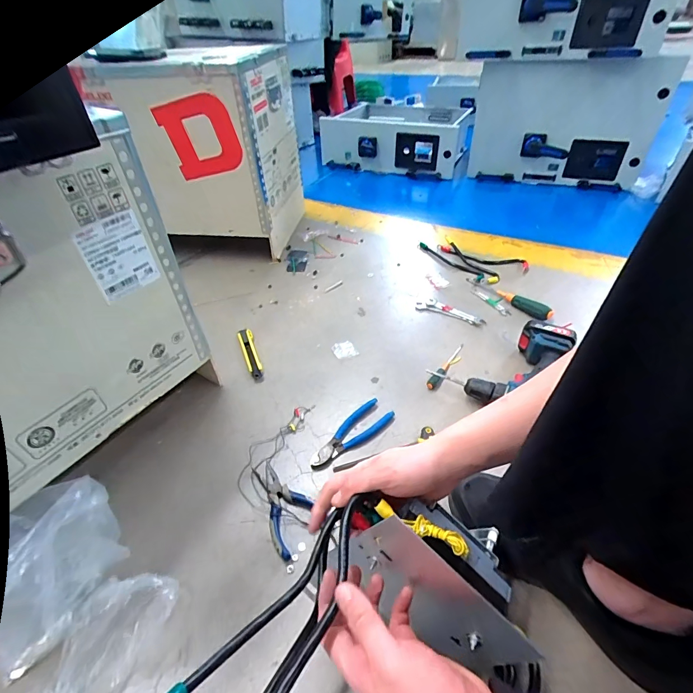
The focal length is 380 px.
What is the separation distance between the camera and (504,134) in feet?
4.428

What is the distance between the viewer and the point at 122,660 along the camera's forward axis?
1.413 feet

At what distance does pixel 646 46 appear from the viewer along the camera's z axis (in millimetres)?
1062

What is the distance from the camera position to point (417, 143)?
147.0 cm

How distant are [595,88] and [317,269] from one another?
3.406ft

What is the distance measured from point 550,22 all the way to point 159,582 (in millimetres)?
1616

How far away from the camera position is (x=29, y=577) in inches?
15.52

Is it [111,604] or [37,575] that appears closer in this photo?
[37,575]

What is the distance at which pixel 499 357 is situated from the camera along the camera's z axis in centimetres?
77.2

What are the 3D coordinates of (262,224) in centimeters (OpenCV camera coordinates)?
(-22.3, -32.6, 101.0)

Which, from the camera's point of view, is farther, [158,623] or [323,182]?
[323,182]

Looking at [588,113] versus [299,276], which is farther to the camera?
[588,113]

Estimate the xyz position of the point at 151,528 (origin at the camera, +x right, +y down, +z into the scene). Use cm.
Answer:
(-28.6, 26.7, 55.7)

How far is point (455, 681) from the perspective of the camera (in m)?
0.262

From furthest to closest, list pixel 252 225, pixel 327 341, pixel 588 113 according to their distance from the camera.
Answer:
1. pixel 588 113
2. pixel 252 225
3. pixel 327 341

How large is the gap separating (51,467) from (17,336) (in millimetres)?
187

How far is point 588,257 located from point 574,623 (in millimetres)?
880

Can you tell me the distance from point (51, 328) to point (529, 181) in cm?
154.0

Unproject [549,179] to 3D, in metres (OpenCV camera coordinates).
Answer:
(0.746, -0.612, 1.395)

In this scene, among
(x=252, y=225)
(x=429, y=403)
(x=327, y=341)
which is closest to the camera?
(x=429, y=403)

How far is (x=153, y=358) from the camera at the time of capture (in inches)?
23.18

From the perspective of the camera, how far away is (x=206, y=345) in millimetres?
669

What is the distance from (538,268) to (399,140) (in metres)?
0.817
